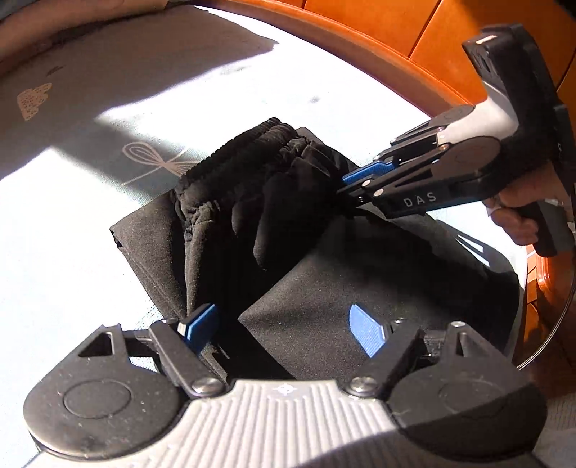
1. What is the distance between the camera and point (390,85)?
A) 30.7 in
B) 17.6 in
B
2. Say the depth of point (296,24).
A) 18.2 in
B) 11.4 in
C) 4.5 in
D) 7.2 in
A
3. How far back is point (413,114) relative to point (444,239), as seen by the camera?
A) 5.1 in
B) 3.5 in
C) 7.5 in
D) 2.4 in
C
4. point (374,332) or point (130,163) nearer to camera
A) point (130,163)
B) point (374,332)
B
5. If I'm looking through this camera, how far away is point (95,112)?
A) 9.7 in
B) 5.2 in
A
